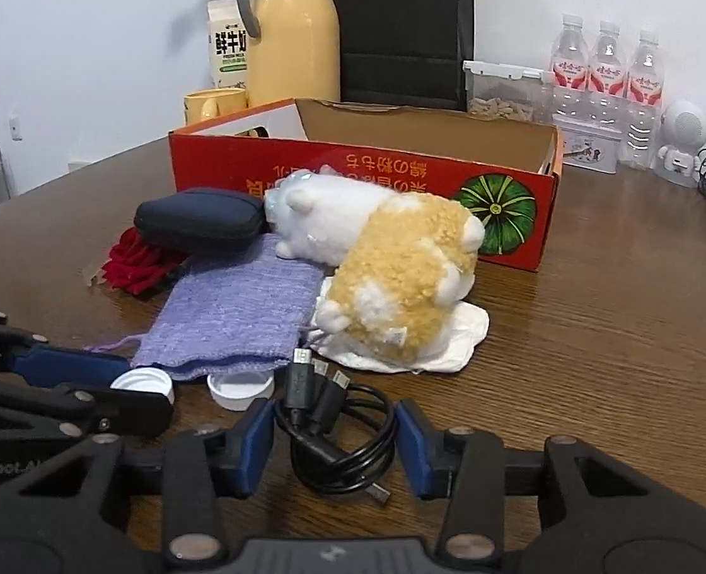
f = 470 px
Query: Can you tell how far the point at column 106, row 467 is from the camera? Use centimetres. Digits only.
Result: 7.3
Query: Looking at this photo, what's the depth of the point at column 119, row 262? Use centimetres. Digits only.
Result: 26.9
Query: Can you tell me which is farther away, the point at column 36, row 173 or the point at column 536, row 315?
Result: point at column 36, row 173
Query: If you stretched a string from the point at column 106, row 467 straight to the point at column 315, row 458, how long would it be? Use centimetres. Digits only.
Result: 7.0
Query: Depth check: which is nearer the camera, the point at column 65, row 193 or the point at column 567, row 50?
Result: point at column 65, row 193
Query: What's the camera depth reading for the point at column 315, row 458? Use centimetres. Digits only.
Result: 13.1
